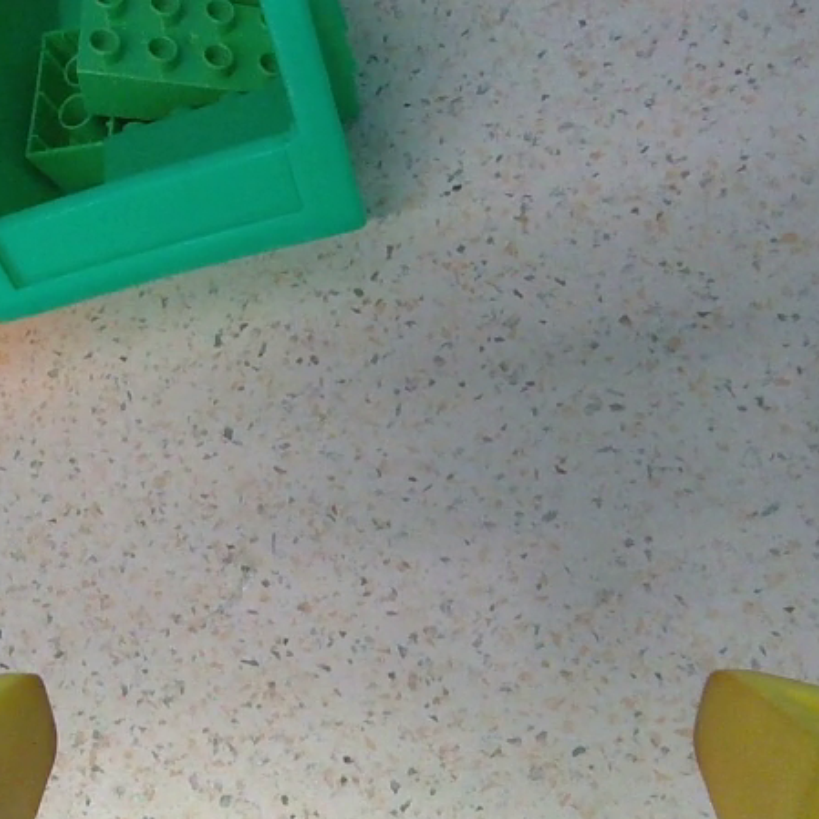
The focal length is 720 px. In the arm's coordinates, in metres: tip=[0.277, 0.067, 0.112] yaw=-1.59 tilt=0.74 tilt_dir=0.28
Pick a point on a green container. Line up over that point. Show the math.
Green container: at (168, 228)
Spot straight below the gripper: (474, 665)
Error right in the picture: about -0.071 m
Error up in the picture: about 0.116 m
Picture right, in the arm's axes = (cos(yaw), sin(yaw)) = (cos(-1.59), sin(-1.59)) = (-0.019, -1.000)
Picture up, in the arm's axes = (-sin(yaw), cos(yaw)) = (1.000, -0.019)
Move = error right * picture right + error up * picture up = -0.071 * (-0.019, -1.000) + 0.116 * (1.000, -0.019) = (0.117, 0.069) m
New position = tip + move = (0.277, 0.067) + (0.117, 0.069) = (0.394, 0.136) m
Length of the move = sqrt(0.117^2 + 0.069^2) = 0.136 m
Lined up before moving (within 0.02 m)? 0.136 >= 0.02, so no
